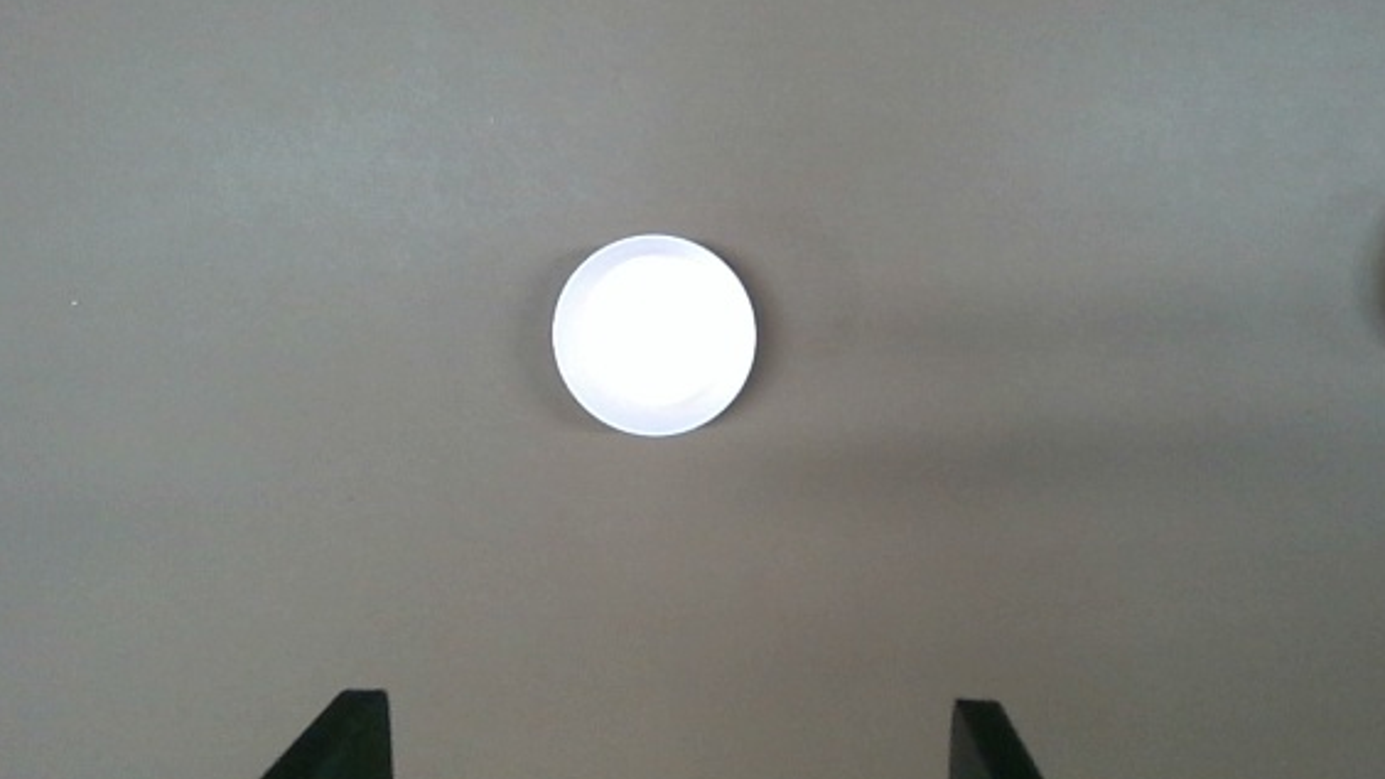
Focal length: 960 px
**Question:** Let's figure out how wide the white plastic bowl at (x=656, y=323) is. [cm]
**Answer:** Probably around 12.1 cm.

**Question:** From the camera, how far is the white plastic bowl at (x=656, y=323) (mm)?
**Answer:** 597 mm from the camera.

